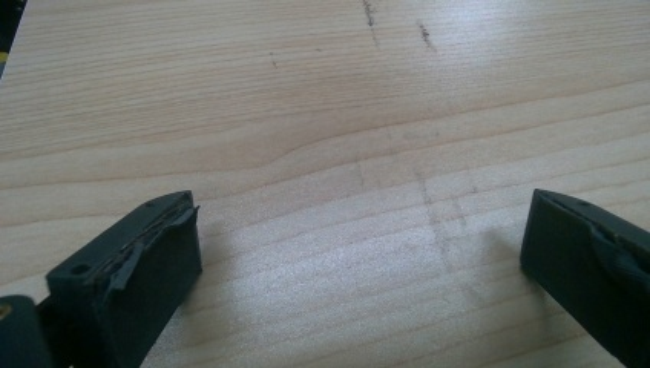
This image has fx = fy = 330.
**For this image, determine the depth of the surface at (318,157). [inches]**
4.4 in

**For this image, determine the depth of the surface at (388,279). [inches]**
3.7 in

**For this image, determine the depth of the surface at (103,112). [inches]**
4.7 in

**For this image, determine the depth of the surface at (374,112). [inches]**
4.7 in

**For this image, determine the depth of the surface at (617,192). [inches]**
4.2 in

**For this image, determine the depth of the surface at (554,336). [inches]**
3.4 in

